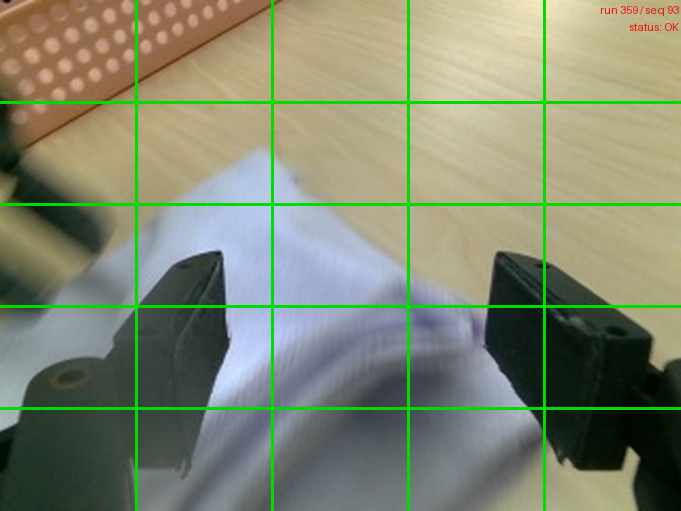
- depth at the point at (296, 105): 311mm.
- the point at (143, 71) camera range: 356mm.
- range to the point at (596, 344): 69mm.
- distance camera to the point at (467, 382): 180mm.
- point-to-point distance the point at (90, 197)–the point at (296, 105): 146mm.
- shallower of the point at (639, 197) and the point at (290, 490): The point at (290, 490).
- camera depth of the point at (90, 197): 282mm.
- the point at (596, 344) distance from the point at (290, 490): 130mm.
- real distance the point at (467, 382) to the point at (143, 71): 332mm.
